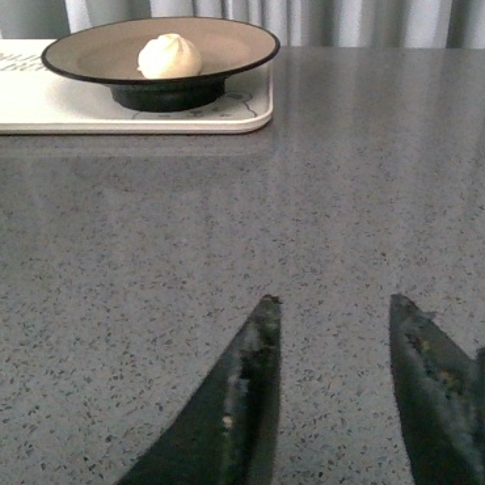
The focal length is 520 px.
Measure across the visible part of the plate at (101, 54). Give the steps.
Physical span ~ 19.3 cm
Edge pixels: (43, 64), (262, 64)
Span in pixels = 262 - 43 = 219 px
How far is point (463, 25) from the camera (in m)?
0.724
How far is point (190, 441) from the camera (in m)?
0.063
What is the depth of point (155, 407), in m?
0.214
